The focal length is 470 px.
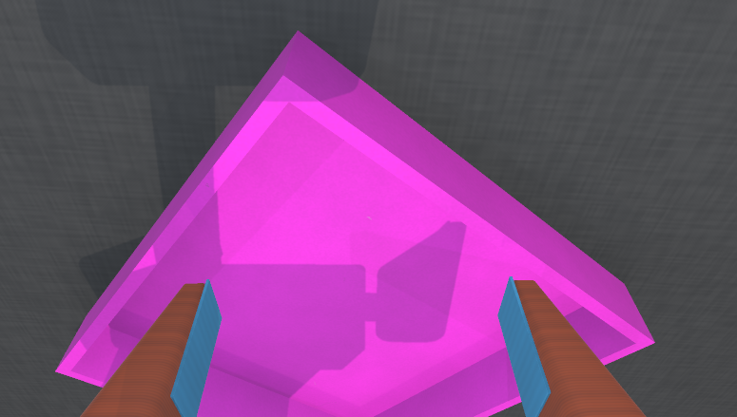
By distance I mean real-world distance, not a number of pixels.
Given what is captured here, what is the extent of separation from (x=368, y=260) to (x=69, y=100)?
0.091 m

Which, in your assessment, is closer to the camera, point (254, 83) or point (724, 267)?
point (254, 83)

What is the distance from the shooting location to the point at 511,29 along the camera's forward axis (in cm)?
10.1

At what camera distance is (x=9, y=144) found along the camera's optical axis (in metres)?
0.121

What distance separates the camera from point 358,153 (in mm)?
119

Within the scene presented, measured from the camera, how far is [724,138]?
11.9cm

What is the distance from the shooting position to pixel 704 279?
15.4cm

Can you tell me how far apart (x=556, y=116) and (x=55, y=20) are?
0.116m

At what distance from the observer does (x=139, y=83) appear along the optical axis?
4.30 inches

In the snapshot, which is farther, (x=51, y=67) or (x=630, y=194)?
(x=630, y=194)

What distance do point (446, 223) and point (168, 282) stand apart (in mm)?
92

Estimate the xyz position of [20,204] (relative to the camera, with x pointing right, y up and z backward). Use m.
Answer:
(-0.102, 0.001, -0.135)

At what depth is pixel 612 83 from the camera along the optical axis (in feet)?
0.357

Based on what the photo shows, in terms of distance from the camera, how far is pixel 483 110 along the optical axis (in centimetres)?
11.4

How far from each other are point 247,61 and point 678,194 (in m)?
0.119

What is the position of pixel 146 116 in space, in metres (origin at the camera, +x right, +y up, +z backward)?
(-0.055, 0.023, -0.115)

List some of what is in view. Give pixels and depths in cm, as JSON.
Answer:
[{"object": "tray", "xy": [347, 268], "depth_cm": 14.7}]
